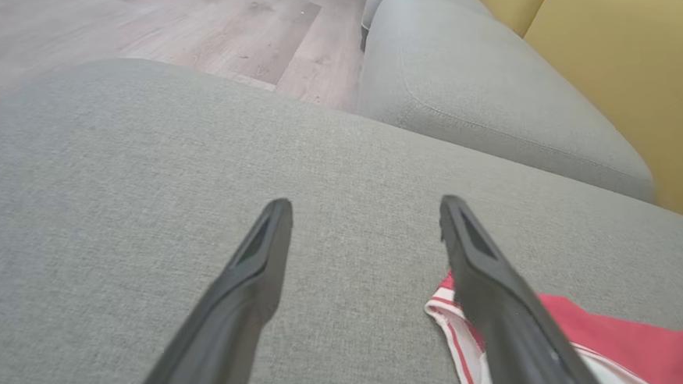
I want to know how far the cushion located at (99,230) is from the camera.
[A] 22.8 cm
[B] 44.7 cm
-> [A] 22.8 cm
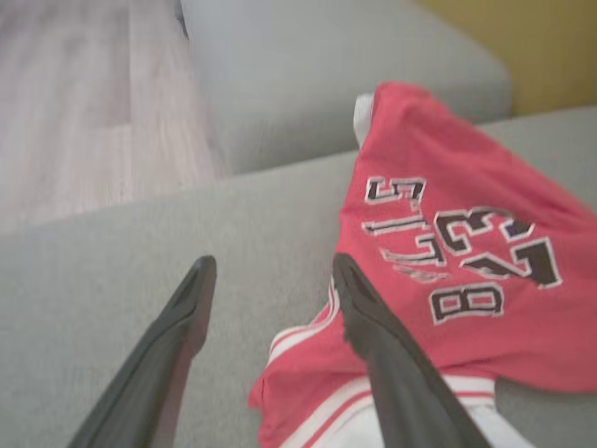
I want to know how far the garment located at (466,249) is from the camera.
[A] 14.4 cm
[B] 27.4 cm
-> [B] 27.4 cm
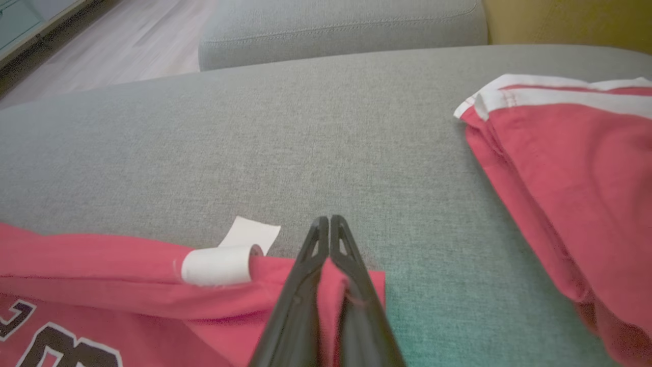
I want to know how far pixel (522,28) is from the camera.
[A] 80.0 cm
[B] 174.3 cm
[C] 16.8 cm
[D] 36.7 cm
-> [D] 36.7 cm
